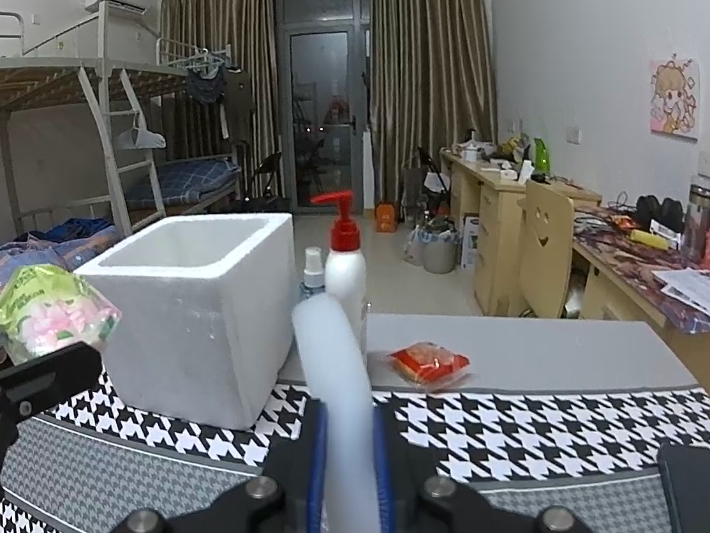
Moving straight from the camera at a steady speed, which of the white soft roll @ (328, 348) or the red-orange packet @ (427, 365) would be reached later?
(1) the red-orange packet
(2) the white soft roll
=> (1)
After a left-right mirror of this image, would the white foam box @ (200, 290) sit in the left or right half?
(1) left
(2) right
=> (2)
